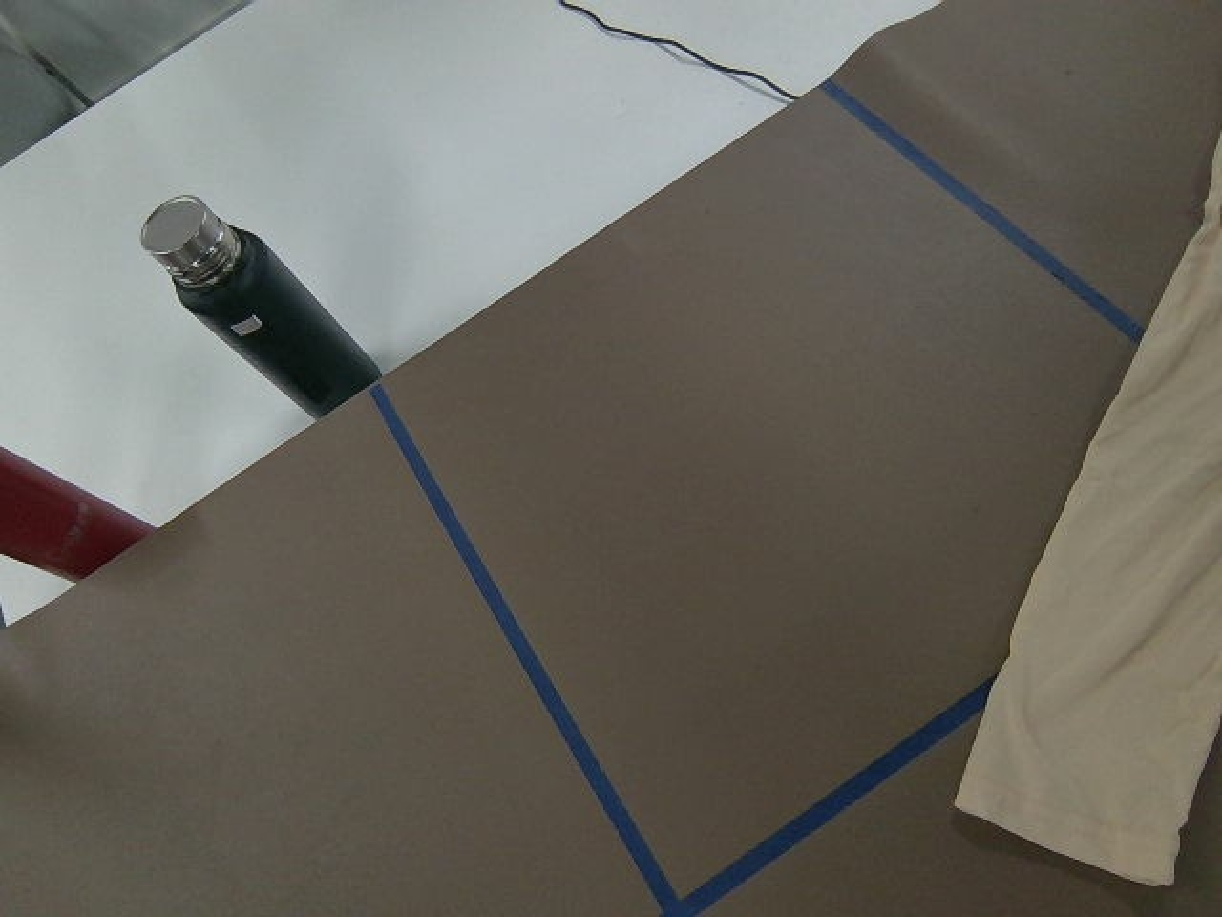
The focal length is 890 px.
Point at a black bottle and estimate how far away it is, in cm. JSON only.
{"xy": [231, 277], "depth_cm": 60.5}
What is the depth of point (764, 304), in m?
0.59
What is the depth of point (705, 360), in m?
0.58
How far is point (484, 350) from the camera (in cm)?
62.8
